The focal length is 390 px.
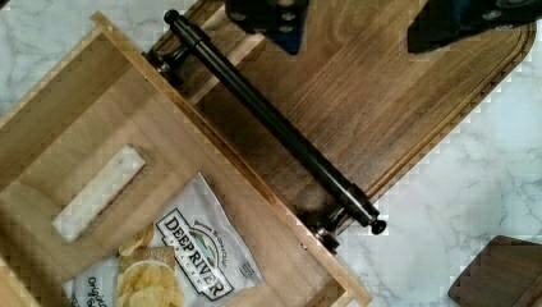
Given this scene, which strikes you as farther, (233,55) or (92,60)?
(233,55)

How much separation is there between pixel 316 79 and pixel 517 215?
0.882 feet

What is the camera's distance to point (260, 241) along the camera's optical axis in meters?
0.428

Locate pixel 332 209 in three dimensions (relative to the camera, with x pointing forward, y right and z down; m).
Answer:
(0.369, 0.052, 0.056)

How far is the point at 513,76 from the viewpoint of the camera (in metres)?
0.443

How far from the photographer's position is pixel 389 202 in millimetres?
448

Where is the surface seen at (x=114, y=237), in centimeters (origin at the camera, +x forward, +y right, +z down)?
(43.9, -18.1, 9.8)

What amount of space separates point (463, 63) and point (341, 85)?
135 millimetres

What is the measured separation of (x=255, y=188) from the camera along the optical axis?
35.2cm

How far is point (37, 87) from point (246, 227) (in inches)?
9.88

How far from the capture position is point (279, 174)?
1.470 feet

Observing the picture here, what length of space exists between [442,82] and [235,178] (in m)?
0.254

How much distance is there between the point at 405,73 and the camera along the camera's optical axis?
446 mm

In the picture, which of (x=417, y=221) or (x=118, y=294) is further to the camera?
(x=417, y=221)

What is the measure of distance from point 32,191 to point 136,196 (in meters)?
0.120

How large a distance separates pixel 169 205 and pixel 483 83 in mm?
367

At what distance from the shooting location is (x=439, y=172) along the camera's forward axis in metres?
0.446

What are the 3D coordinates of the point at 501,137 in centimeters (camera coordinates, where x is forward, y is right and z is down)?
(44.2, 25.1, -1.3)

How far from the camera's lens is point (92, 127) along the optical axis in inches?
17.87

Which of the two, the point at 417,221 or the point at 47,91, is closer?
the point at 47,91

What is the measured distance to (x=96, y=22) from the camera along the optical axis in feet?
1.288
